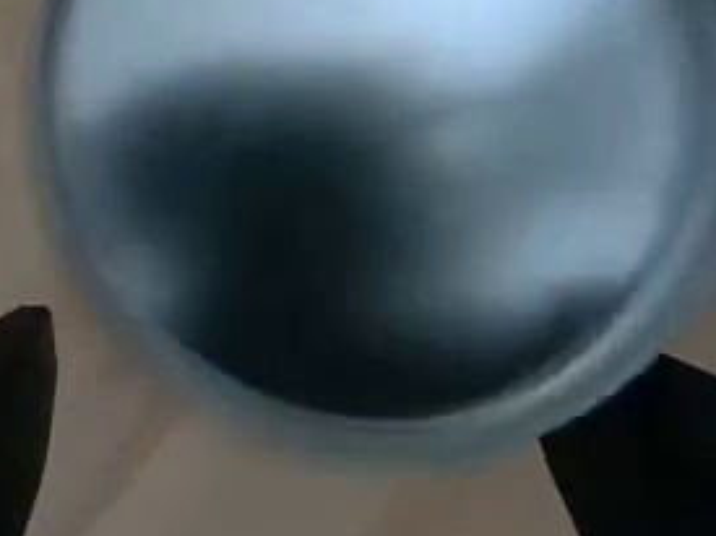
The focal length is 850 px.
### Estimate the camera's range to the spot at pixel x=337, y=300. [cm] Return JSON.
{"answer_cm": 8.5}

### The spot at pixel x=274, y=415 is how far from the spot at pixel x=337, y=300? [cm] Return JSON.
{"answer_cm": 1.3}

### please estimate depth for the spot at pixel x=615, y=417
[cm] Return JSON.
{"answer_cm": 9.2}

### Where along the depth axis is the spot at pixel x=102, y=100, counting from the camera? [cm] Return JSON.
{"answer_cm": 7.9}

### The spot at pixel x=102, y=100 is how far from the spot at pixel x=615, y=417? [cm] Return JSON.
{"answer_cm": 6.1}

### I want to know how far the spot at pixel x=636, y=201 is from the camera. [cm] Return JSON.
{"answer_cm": 8.7}

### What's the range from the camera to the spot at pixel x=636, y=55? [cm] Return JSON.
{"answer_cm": 8.5}

